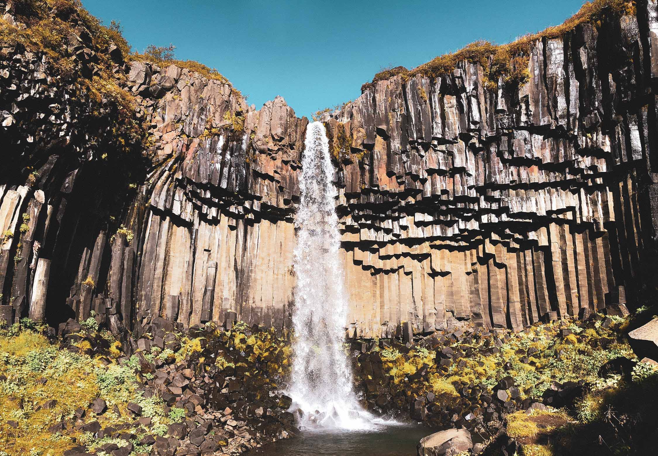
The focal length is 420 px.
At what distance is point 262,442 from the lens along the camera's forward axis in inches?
488

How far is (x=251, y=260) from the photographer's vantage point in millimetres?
18531

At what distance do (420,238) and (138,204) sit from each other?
11964 millimetres

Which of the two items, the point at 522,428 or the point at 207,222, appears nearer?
the point at 522,428

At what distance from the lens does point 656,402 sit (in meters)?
7.14

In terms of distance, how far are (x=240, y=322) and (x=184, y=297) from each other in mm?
2467

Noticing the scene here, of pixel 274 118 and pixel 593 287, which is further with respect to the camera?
pixel 274 118

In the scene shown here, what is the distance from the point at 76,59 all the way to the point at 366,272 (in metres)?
14.2

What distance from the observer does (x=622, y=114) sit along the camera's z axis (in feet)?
51.5

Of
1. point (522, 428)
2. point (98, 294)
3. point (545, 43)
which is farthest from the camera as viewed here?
point (545, 43)

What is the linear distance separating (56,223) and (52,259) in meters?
1.14

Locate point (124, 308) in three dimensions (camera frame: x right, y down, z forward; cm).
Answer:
(-747, 295, 1530)

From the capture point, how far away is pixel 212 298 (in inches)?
683

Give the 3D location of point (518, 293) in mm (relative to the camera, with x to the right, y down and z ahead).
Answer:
(8039, 2760, 17766)

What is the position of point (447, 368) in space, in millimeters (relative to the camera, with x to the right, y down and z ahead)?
(4471, 5341, 15906)

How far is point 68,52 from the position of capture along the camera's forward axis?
1441 cm

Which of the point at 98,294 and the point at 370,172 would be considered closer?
the point at 98,294

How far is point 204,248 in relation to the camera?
17906 millimetres

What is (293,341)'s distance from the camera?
707 inches

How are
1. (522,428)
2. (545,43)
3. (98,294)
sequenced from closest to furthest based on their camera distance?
(522,428) → (98,294) → (545,43)

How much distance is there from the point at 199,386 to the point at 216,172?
329 inches

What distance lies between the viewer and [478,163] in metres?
17.9

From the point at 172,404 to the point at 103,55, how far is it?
43.9ft
